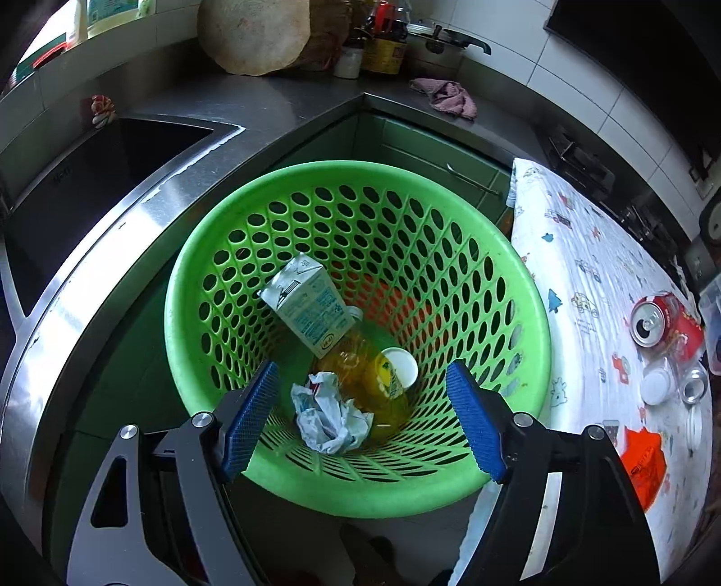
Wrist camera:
Prompt: What should the robot do to move the yellow bottle located at (379, 383) to where the green basket located at (518, 280) is? Give the distances along the camera's left/right, up/down and forward/back. Report lengths in inches. Positive means right and down and forward.
Response: 4.4, -4.3, -3.4

Prompt: Toward which side of the frame must the milk carton located at (309, 316) be moved to get to the green basket located at (518, 280)? Say left or right.
Response: right

Prompt: Hey, can you tell me if the milk carton located at (309, 316) is narrower than 4 in? Return a boolean.
Response: True

Prompt: In camera terms, the target is the crumpled foil wrapper located at (331, 419): what left/right, up/down and forward/back move should the yellow bottle located at (379, 383) make to get there? Report lengths in inches. Count right and down and forward as positive.
Response: -1.8, 0.6, -2.4

Prompt: To reach the milk carton located at (309, 316), which vertical direction in the picture must the crumpled foil wrapper located at (331, 419) travel?
Response: up

